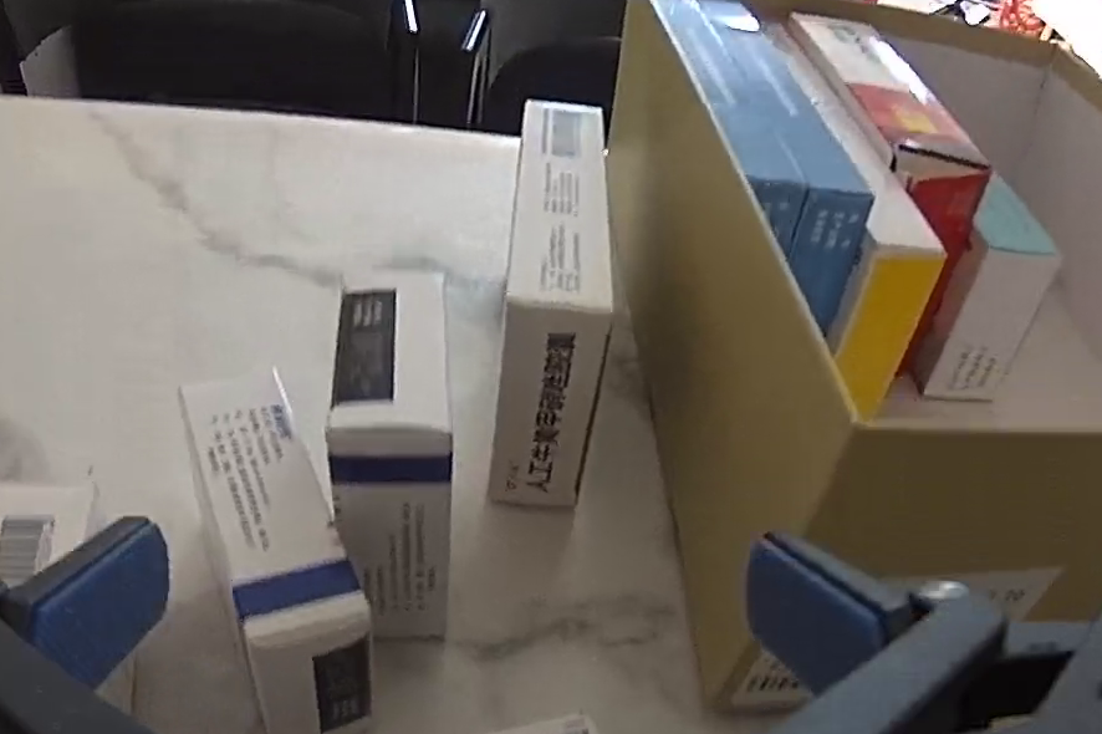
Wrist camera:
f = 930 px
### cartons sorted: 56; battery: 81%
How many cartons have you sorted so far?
I have sorted 56 cartons so far.

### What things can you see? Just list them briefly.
Small cartons, an open tan box, a marbled tabletop, blue-tipped gripper fingers

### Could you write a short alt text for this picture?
A gripper reaches over small cartons on a marbled tabletop next to an open box.

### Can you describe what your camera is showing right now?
Several small white cartons stand on a marble-patterned surface beside an open tan box holding more colorful cartons, with blue-tipped gripper fingers at the lower edges.

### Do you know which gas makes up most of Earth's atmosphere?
Nitrogen

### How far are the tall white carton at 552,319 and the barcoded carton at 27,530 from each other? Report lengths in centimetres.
Around 14.3cm, point to point.

